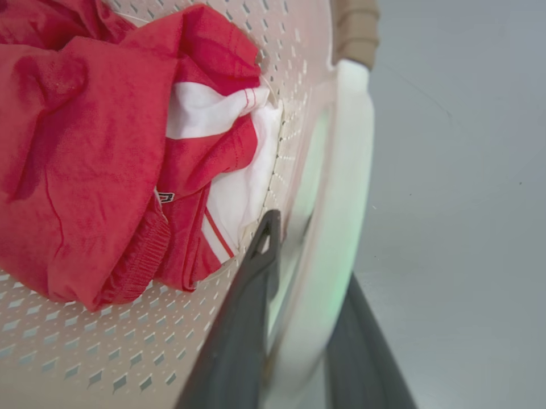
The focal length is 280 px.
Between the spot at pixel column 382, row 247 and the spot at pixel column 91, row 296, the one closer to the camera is the spot at pixel column 91, row 296.
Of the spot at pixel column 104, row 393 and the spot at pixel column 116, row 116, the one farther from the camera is the spot at pixel column 116, row 116.
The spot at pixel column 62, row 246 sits 18.2 cm from the camera.
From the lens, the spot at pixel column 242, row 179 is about 22.1 cm away.
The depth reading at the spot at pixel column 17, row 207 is 18.1 cm.
